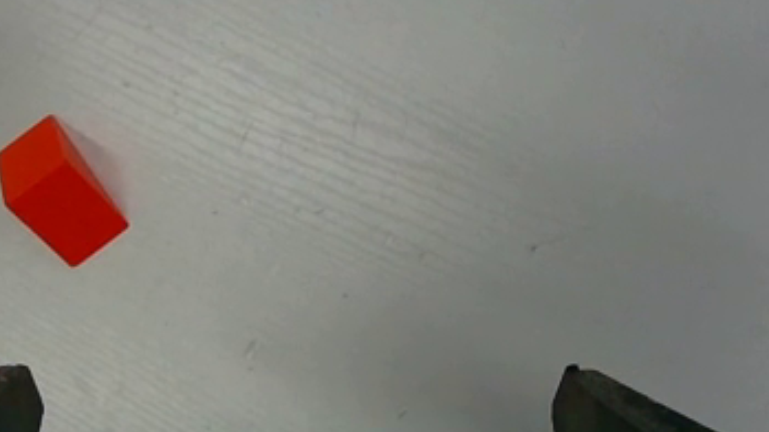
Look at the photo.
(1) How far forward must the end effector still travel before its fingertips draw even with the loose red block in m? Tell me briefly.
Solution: Around 0.118 metres to go.
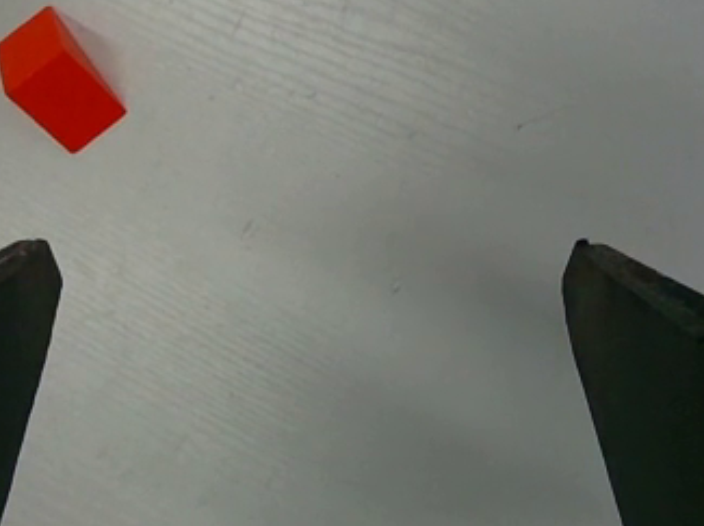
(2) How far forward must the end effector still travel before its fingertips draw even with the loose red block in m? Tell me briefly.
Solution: Around 0.117 metres to go.
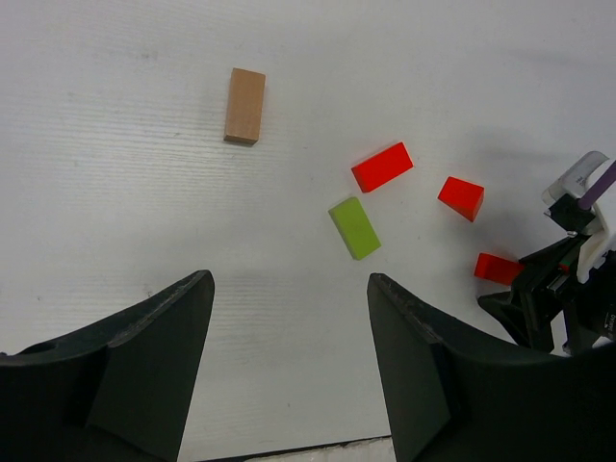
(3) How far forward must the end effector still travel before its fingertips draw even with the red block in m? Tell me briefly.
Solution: Around 0.171 metres to go.
